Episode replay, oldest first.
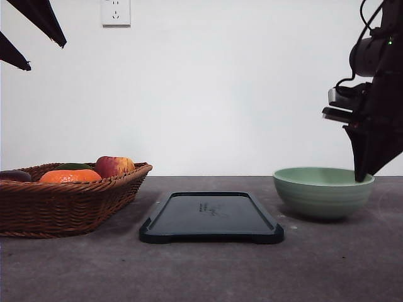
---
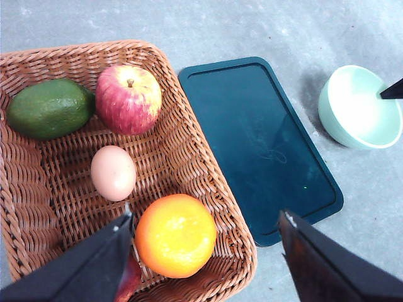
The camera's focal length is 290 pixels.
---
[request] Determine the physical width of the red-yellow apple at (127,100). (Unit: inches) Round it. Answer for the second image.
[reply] 3 inches
